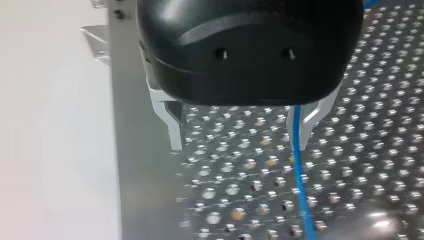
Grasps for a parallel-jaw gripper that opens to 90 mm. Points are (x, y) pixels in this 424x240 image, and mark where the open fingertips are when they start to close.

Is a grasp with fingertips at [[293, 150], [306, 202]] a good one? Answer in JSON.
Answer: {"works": true}

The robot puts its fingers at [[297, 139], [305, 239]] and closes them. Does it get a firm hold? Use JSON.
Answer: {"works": true}

